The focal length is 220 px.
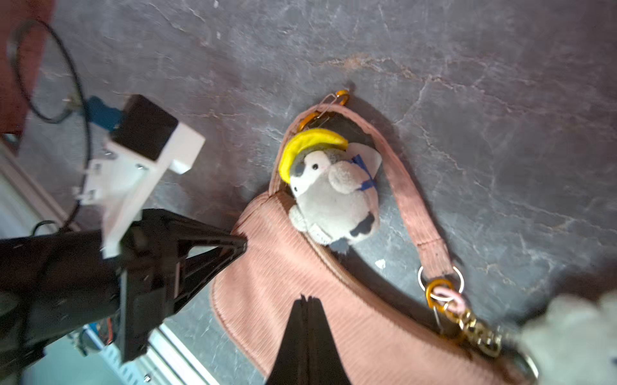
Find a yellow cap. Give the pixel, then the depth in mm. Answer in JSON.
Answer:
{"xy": [314, 138], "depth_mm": 158}

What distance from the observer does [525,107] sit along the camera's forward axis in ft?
0.515

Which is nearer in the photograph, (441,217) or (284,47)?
(441,217)

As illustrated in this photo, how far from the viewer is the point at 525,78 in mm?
156

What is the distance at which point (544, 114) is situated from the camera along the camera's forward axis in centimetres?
15.4

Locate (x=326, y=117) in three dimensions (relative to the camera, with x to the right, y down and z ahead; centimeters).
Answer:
(2.0, -6.0, 19.6)

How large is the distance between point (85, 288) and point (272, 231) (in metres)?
0.125

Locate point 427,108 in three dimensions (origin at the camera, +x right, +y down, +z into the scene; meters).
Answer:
(0.099, -0.060, 0.175)

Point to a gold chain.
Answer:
(474, 328)

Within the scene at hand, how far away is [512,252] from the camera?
16.7cm

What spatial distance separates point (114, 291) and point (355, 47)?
0.798 ft

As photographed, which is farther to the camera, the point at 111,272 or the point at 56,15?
the point at 56,15

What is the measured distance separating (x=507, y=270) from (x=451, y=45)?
17.0 centimetres

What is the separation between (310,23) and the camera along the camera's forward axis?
195 millimetres

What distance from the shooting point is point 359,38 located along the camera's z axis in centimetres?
18.5

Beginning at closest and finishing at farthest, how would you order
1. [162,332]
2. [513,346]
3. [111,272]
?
[111,272] → [513,346] → [162,332]

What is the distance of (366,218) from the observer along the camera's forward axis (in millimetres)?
140

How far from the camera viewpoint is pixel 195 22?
22.9 centimetres

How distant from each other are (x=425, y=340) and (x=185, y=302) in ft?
0.629
